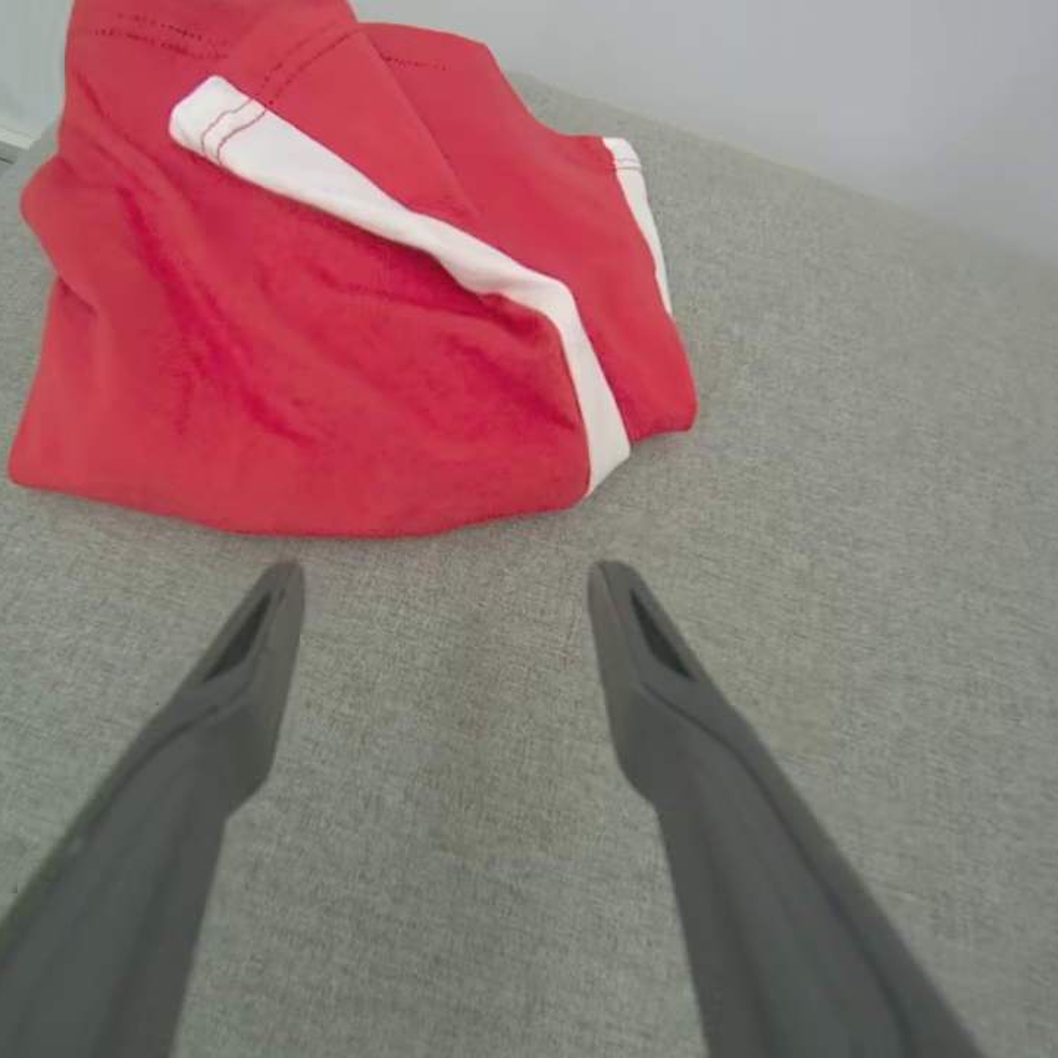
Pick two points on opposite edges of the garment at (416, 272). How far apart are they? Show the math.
Actual size ≈ 16.2 cm
Edges: (46, 254), (665, 285)
Size in pixels = sqrt((665 - 46)^2 + (285 - 254)^2) = 620 px
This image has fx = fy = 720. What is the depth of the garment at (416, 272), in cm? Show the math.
Depth = focal length * actual size / size in pixels = 720 * 16.2 / 620 = 18.8 cm
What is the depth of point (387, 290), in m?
0.17
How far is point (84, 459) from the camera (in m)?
0.17
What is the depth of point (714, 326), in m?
0.22
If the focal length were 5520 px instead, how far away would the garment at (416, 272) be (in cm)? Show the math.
Depth = focal length * actual size / size in pixels = 5520 * 16.2 / 620 = 144.2 cm
